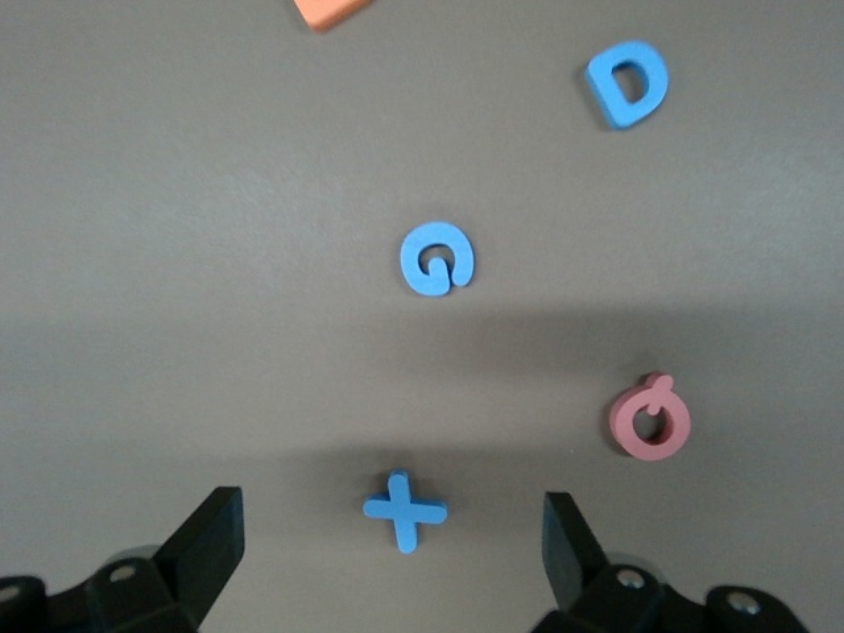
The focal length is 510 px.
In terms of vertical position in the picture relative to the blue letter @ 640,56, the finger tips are further down.
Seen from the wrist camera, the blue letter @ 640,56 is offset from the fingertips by 100 millimetres right.
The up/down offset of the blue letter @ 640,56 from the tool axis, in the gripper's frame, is 169 millimetres up.
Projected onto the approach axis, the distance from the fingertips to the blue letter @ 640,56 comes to 63 millimetres.
